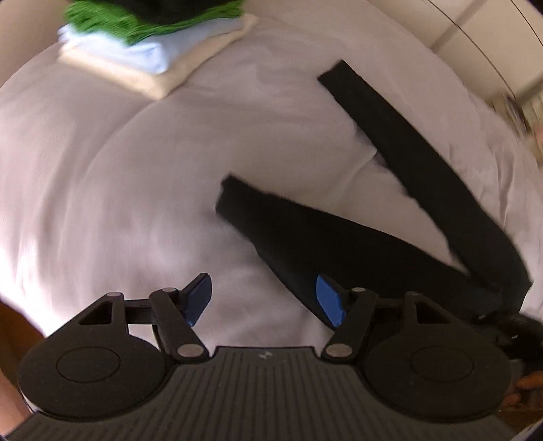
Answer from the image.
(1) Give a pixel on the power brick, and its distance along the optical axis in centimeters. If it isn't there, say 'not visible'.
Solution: not visible
(2) How much distance lies between the spot at (354, 315) and the spot at (181, 232), point to point, in centimeters?
Solution: 21.3 cm.
(3) How far is the spot at (99, 310) from me, looking through this camera, in centimeters?
Solution: 7.6 cm.
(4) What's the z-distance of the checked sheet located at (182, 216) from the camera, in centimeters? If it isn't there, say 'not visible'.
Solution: not visible
